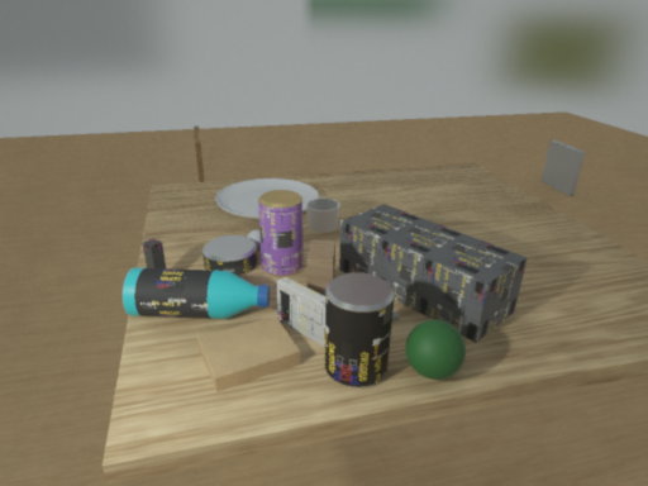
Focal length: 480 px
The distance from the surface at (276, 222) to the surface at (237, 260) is 8.9 cm.
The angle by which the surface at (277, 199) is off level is 2°.
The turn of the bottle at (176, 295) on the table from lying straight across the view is 3°.
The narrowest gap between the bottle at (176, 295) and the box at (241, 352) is 1.8 cm.
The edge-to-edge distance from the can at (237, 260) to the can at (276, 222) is 0.8 cm.
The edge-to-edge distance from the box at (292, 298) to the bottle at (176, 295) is 1.3 cm.
